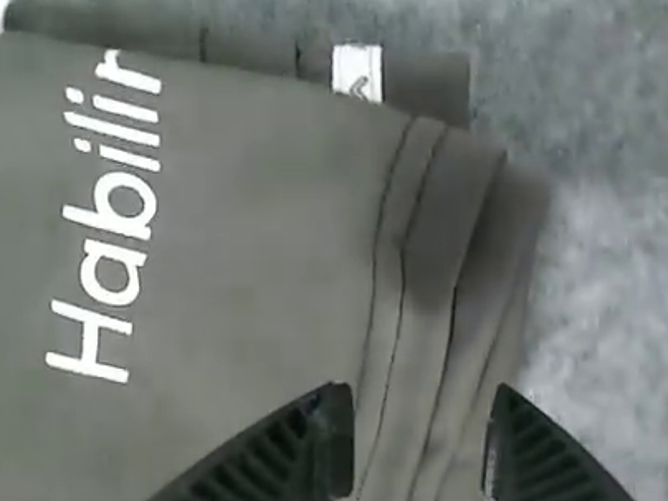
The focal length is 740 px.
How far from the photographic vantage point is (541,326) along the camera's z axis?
18.0 centimetres

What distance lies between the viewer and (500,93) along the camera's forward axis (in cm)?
16.9

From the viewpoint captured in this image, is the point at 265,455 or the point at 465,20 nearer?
the point at 265,455

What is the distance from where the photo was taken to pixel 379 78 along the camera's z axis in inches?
6.71

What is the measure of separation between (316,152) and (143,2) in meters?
0.05

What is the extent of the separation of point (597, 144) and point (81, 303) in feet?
0.40

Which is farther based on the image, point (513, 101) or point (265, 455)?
point (513, 101)

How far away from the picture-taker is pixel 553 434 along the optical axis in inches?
4.50

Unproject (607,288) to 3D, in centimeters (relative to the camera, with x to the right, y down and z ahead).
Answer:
(6.6, 0.9, 17.6)

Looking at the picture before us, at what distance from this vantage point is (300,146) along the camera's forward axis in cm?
16.5

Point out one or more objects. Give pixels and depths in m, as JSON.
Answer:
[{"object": "white tag", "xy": [353, 68], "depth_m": 0.171}]

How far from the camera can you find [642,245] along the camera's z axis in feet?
0.57

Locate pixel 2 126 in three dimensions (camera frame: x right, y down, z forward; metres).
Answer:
(-0.072, -0.027, 0.174)

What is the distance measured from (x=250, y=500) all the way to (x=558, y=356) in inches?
4.11

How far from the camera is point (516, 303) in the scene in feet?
0.58

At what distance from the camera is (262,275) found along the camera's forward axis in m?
0.17
